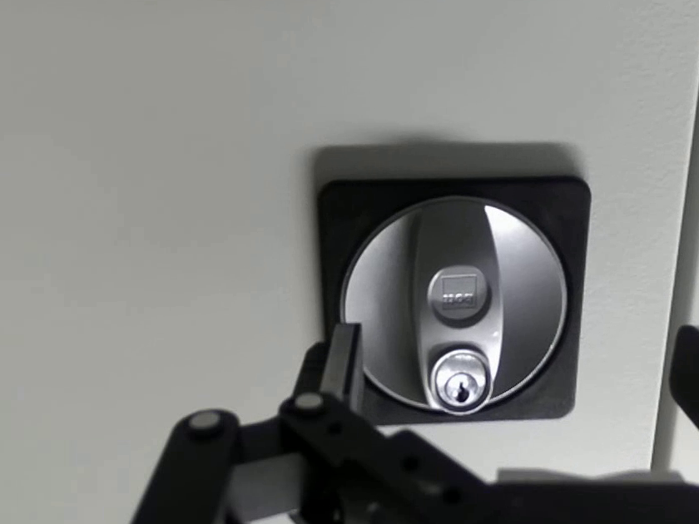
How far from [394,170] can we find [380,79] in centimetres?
2.7

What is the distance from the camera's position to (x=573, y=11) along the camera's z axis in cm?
16.2

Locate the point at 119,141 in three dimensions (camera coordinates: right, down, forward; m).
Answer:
(-0.068, -0.036, 0.177)

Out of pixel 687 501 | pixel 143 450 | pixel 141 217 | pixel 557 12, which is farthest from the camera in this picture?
pixel 143 450

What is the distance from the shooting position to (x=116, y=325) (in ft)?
0.638

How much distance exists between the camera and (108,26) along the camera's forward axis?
16.9 centimetres

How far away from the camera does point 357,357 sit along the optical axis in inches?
5.66

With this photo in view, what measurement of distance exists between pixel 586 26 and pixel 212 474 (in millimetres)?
155

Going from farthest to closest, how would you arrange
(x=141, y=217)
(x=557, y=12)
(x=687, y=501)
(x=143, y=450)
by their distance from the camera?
1. (x=143, y=450)
2. (x=141, y=217)
3. (x=557, y=12)
4. (x=687, y=501)

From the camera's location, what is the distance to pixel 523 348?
0.185m

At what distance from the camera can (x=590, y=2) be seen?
0.161m

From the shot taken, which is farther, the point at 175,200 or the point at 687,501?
the point at 175,200

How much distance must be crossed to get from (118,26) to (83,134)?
3.3 centimetres

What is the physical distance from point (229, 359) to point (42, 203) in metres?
0.074

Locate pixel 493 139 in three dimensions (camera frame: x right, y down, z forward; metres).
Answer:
(0.044, -0.038, 0.173)

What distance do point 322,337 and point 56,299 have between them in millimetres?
86

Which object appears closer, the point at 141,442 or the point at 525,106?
the point at 525,106

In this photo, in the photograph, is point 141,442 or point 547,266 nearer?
point 547,266

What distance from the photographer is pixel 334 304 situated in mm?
185

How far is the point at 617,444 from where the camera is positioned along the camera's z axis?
0.199 metres

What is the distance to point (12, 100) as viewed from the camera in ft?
0.575

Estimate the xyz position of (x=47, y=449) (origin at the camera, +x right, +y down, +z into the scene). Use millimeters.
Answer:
(-105, 66, 209)
